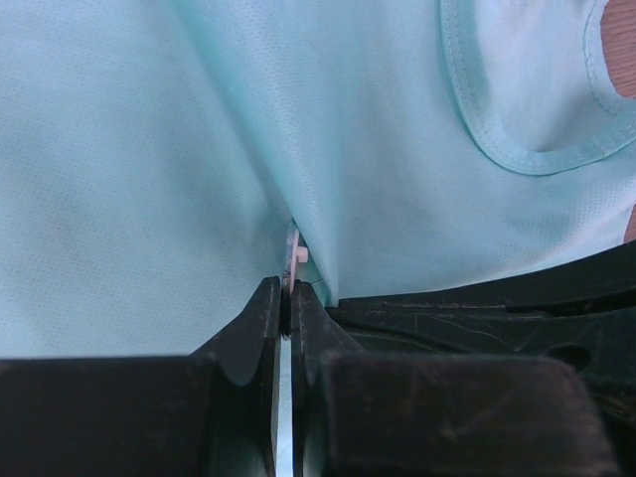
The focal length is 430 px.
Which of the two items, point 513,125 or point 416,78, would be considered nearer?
point 416,78

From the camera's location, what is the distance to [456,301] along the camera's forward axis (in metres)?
0.12

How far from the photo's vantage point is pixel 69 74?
12.7cm

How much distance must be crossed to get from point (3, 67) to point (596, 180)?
23.7 cm

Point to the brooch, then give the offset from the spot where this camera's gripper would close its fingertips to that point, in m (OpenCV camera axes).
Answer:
[295,254], offset (0.005, -0.013, -0.001)

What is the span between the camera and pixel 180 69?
14.0 centimetres

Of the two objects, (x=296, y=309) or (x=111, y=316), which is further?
(x=111, y=316)

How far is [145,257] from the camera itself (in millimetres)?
144

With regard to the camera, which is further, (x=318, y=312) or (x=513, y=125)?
(x=513, y=125)

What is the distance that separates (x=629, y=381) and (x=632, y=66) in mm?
215

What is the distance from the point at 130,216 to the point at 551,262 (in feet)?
0.59

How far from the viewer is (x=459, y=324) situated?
0.378ft

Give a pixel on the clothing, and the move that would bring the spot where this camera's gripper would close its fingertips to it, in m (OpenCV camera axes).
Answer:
(69, 149), offset (-0.065, -0.047, -0.020)

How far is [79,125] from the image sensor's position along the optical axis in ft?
0.42

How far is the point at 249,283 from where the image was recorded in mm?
160

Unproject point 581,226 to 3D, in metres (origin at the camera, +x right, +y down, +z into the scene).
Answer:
(0.120, -0.006, 0.202)

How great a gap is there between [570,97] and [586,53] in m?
0.02

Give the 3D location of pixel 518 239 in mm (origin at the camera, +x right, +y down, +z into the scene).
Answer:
(89, 1, 198)

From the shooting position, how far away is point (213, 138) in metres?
0.15
